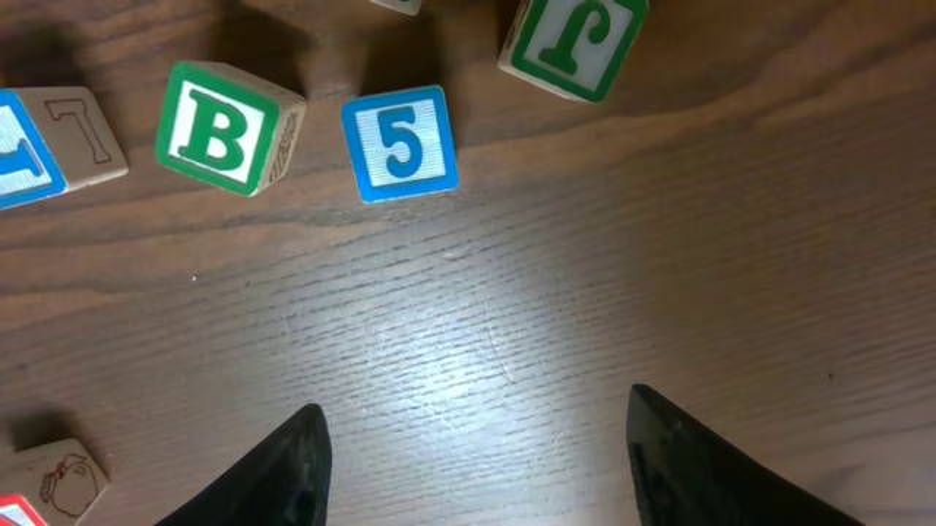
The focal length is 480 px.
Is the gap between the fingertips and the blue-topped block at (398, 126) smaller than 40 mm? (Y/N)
N
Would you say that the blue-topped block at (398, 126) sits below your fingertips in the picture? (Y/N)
N
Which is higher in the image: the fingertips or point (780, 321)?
point (780, 321)
